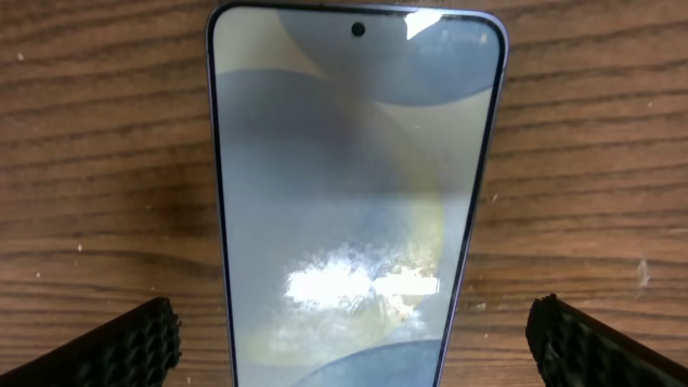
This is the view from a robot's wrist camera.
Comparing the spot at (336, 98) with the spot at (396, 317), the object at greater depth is the spot at (396, 317).
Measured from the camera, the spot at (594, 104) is 0.101 m away.
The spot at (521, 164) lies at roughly 0.107 m from the camera.
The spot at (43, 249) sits 0.116 m from the camera.
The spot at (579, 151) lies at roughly 0.106 m from the camera.
